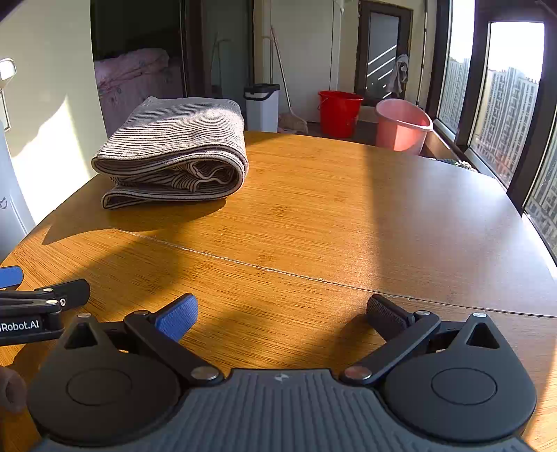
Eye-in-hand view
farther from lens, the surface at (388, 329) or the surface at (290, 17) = surface at (290, 17)
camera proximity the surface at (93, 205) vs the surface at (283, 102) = surface at (93, 205)
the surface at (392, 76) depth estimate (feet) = 6
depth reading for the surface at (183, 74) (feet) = 4
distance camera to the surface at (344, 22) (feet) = 5
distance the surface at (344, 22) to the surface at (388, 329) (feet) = 7
